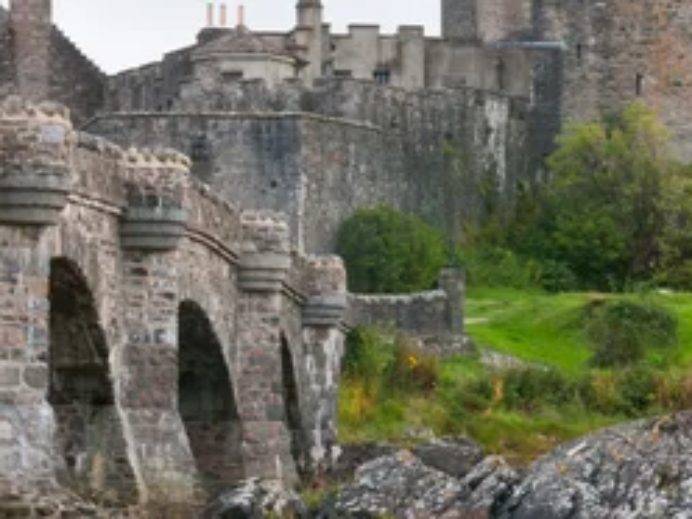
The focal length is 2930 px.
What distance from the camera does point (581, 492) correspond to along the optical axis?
2513 centimetres

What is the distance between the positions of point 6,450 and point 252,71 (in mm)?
50345

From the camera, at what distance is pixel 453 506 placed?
27.1 m

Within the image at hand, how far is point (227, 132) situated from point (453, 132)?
986 centimetres

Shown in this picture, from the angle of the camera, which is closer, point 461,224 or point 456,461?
point 456,461

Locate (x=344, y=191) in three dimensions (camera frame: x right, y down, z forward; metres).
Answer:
(-0.03, -1.71, 73.41)

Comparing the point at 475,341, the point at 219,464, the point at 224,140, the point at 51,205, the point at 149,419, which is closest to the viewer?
the point at 51,205

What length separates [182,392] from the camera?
36.4 m

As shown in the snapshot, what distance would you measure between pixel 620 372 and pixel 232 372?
20609mm

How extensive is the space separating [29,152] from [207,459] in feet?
39.4

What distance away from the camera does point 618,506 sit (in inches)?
955

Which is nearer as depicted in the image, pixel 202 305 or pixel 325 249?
pixel 202 305

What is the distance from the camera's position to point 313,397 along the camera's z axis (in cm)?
4257

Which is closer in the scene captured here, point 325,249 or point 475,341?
point 475,341

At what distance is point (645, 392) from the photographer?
178ft

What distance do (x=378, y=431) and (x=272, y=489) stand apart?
21113 mm

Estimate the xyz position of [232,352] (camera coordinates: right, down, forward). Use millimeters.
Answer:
(-1386, 1147, 36140)

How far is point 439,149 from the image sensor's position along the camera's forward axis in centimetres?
7829

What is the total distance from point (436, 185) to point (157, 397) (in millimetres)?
48326

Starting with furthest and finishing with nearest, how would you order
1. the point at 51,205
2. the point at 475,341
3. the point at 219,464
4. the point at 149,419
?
the point at 475,341, the point at 219,464, the point at 149,419, the point at 51,205

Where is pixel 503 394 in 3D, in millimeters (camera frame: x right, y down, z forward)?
(2892, 2483, 53839)

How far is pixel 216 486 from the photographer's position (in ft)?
116

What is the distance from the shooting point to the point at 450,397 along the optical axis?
175ft
